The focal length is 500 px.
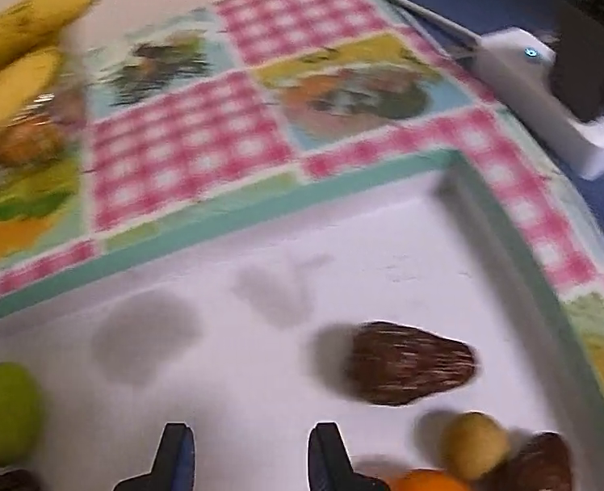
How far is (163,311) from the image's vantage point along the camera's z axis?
0.23m

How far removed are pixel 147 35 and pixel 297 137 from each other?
22.0 cm

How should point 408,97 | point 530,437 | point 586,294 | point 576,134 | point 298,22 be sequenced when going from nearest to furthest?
point 530,437, point 586,294, point 576,134, point 408,97, point 298,22

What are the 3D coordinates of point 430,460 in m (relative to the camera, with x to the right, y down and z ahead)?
(0.054, 0.084, 0.181)

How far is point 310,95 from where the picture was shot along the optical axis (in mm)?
311

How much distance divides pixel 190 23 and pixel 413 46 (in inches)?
7.56

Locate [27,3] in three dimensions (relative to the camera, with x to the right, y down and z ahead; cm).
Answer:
(-18.2, -17.6, 27.7)

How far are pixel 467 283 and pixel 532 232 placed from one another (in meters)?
0.05

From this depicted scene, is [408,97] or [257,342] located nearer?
[257,342]

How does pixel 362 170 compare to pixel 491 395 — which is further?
pixel 362 170

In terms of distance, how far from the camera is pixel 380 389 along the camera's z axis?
17.9 cm

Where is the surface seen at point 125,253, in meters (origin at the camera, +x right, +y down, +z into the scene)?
(-0.084, 0.003, 0.226)

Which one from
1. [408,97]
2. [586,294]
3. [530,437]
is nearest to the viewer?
[530,437]

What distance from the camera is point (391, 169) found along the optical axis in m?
0.24

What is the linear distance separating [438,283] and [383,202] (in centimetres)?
5.1

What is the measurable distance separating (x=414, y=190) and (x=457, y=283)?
0.05 metres

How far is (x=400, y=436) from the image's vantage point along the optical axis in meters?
0.19

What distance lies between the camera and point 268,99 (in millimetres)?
316

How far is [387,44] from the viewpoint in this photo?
35.1 cm

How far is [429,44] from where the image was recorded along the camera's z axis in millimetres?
348

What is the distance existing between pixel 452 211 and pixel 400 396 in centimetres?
10.8

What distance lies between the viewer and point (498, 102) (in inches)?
11.20
